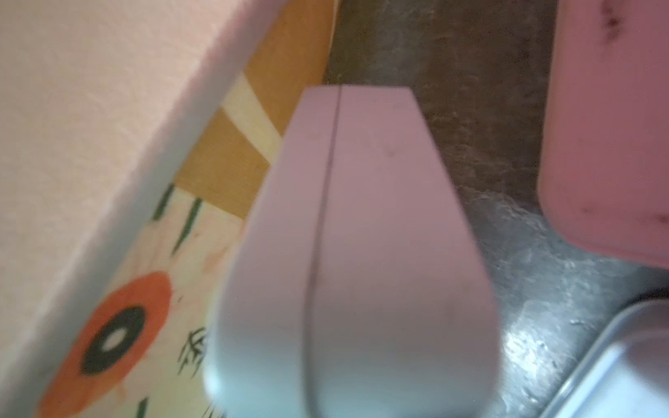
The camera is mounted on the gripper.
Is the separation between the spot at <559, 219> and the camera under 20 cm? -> yes
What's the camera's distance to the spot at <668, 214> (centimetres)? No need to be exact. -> 7 cm
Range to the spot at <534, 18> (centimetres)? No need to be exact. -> 10 cm
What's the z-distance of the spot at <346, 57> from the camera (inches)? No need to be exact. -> 7 in
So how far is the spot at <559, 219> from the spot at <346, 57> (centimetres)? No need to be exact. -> 15 cm
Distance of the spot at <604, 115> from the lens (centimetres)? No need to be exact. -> 7 cm
